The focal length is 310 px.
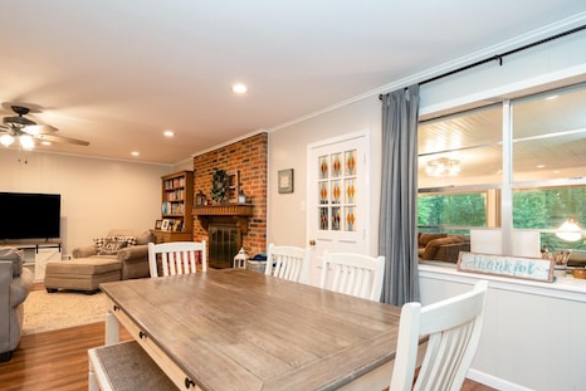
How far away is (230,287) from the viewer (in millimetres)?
1854

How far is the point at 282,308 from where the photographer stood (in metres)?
1.43

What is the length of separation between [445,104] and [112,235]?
606 cm

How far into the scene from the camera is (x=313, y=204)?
12.0ft

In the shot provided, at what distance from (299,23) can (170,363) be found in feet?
6.50

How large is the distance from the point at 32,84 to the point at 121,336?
2.45 metres

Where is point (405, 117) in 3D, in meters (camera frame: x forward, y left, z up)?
(2.66, -0.98, 0.66)

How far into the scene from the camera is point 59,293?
4.66 m

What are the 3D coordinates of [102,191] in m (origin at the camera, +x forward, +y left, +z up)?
(6.76, 3.96, 0.05)

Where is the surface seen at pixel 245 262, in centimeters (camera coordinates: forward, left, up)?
(362, 53, -79)

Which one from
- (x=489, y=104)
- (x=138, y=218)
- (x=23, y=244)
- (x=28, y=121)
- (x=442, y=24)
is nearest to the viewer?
(x=442, y=24)

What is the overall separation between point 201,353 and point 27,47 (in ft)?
8.80

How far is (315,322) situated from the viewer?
124 cm

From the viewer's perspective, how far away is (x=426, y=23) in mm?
1970

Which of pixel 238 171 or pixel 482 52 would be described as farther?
pixel 238 171

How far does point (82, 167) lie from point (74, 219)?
1046 mm

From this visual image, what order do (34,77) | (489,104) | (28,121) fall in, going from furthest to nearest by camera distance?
(28,121) → (34,77) → (489,104)

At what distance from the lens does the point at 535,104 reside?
85.3 inches

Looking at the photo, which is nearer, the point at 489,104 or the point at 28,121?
the point at 489,104

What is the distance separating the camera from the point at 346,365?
878 millimetres

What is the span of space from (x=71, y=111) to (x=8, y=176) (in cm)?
336

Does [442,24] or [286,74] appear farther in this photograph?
[286,74]

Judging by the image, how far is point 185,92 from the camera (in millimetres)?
3205
